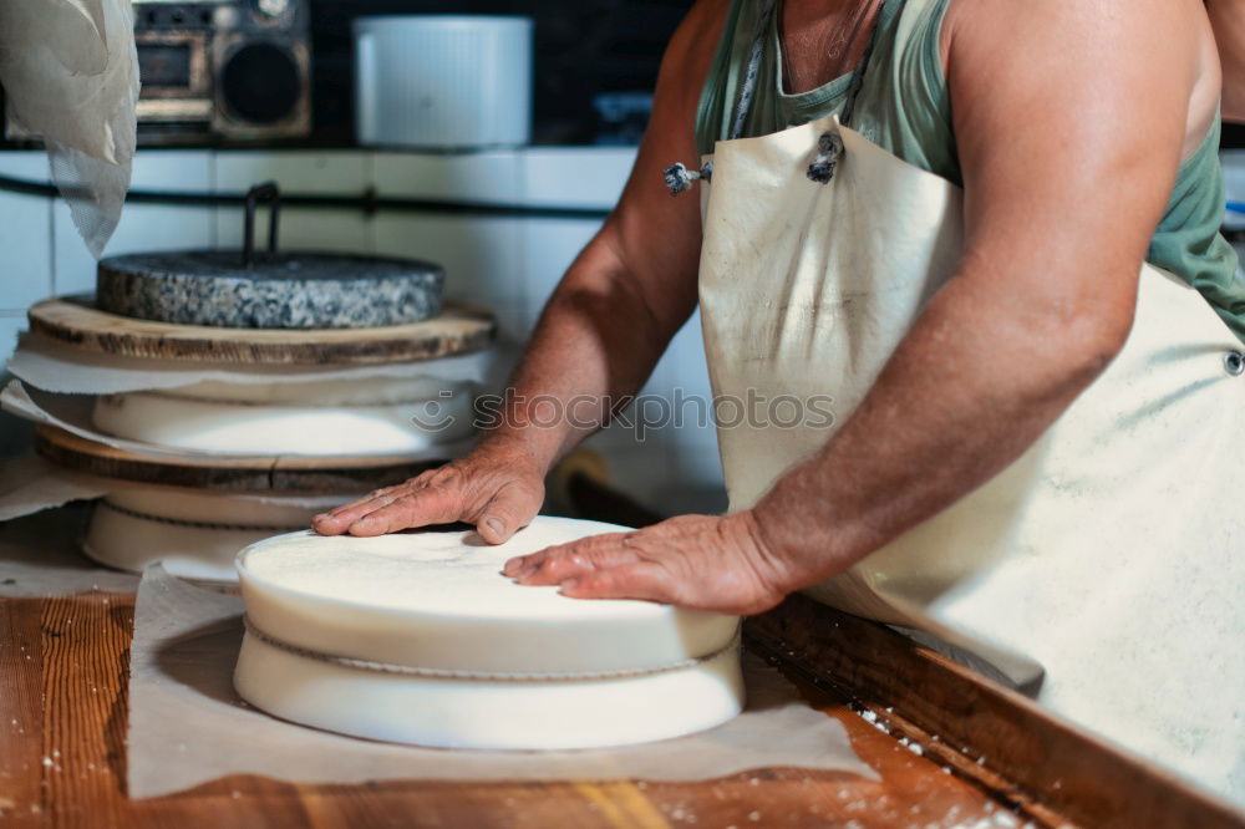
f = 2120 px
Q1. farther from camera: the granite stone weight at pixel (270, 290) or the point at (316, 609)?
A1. The granite stone weight at pixel (270, 290)

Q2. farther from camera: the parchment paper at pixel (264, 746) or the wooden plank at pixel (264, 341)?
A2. The wooden plank

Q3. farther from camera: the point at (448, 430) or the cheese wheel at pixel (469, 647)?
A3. The point at (448, 430)

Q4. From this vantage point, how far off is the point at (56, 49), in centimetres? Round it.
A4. 150 cm

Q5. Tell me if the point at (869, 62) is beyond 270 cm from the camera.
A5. No

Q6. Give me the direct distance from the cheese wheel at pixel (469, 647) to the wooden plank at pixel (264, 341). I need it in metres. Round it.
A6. 0.52 m

